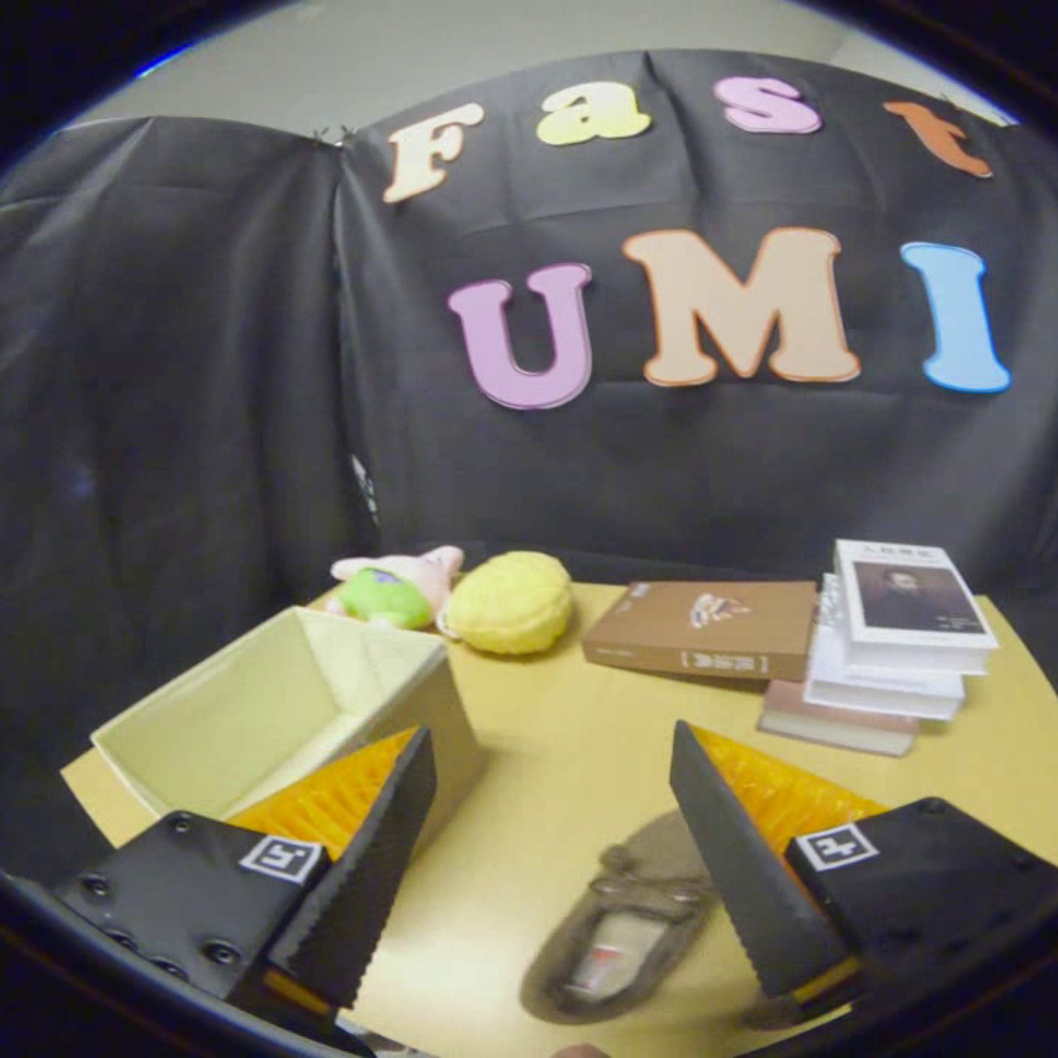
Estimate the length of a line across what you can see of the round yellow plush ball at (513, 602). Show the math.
Physical size ≈ 15.4 cm
Endpoints: (447, 602), (572, 602)
Size in the image = 572 - 447 = 125 px
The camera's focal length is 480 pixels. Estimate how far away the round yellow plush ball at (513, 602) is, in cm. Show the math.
Distance = focal length * physical size / size in the image = 480 * 15.4 / 125 = 59.1 cm
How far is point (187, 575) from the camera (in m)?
0.689
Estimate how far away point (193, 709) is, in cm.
31.2
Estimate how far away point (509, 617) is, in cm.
55.6
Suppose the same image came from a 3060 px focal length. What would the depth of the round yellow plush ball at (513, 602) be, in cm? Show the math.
Distance = focal length * physical size / size in the image = 3060 * 15.4 / 125 = 377.0 cm
